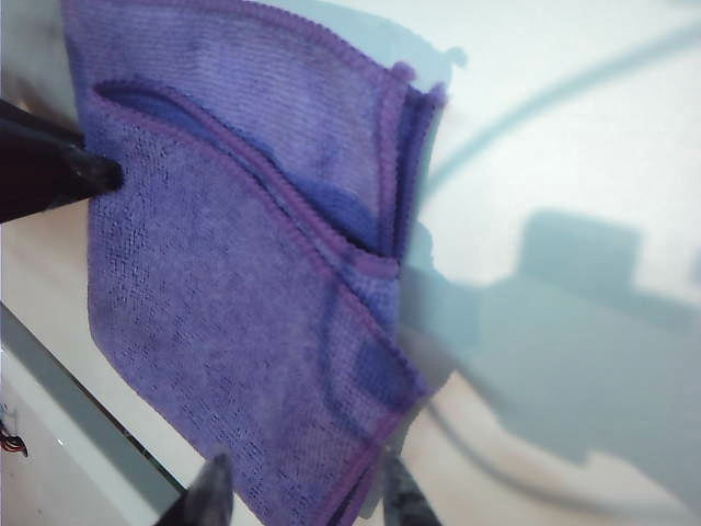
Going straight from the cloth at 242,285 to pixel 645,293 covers 117 mm.
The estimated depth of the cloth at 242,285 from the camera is 168 mm.
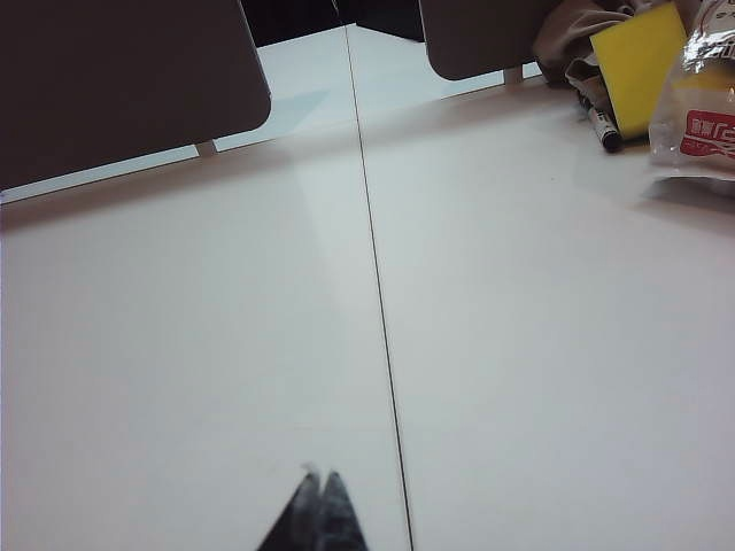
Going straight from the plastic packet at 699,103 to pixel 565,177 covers 112 mm.
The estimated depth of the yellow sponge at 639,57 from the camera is 447 mm.
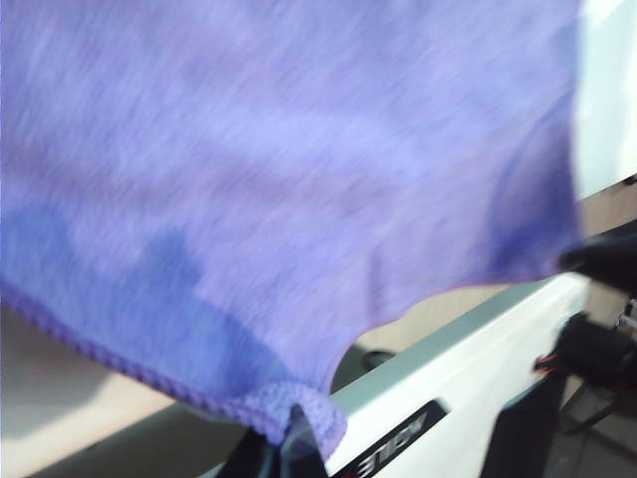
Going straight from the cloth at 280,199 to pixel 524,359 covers 350 mm.
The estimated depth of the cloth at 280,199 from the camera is 145 mm.
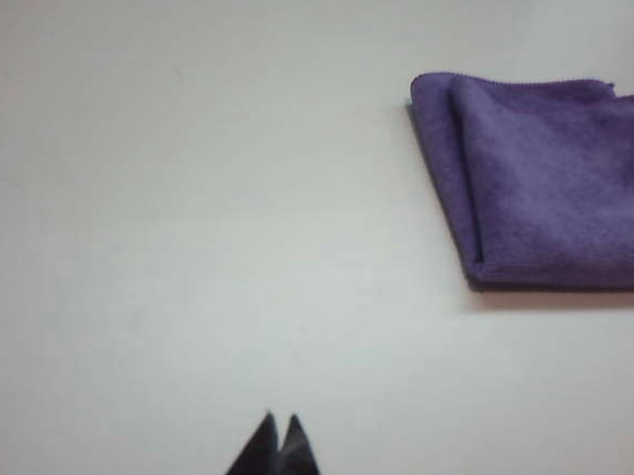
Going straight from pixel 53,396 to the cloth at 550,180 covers 246 mm.
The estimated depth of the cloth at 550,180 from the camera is 261 mm.
